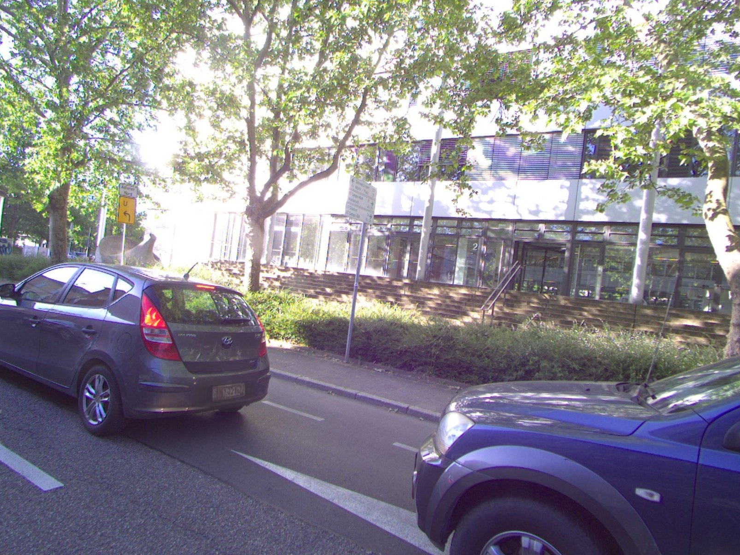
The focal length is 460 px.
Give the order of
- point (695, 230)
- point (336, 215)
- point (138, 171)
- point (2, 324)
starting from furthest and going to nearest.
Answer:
point (336, 215) → point (695, 230) → point (138, 171) → point (2, 324)

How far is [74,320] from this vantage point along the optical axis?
4.19 metres

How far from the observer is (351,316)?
921 cm

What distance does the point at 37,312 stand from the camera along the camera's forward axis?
4.44m

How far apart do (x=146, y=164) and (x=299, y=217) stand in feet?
49.5

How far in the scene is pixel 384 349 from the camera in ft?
29.8

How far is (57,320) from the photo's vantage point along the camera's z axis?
4280 mm

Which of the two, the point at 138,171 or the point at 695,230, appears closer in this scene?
the point at 138,171

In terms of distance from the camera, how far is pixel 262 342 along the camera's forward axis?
4890 millimetres

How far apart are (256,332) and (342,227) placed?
22159 mm

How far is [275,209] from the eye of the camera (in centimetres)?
1187

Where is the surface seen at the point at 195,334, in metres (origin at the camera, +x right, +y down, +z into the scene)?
(-1.57, 0.50, 4.04)

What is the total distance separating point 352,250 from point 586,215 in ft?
42.1

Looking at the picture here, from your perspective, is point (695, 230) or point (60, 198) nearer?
point (60, 198)

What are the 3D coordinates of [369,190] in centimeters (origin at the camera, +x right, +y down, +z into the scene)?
(-1, -168, 922)

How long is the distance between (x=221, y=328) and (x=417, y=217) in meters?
19.4

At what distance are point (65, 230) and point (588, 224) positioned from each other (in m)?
20.8

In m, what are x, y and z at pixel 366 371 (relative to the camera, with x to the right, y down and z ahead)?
(-0.07, 1.73, 8.68)

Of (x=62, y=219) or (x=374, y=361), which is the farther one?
(x=62, y=219)

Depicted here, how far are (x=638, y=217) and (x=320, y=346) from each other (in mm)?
14907

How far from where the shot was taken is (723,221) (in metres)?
7.73

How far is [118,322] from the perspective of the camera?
3.89m

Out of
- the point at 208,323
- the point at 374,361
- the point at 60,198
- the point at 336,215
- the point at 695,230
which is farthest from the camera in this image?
the point at 336,215
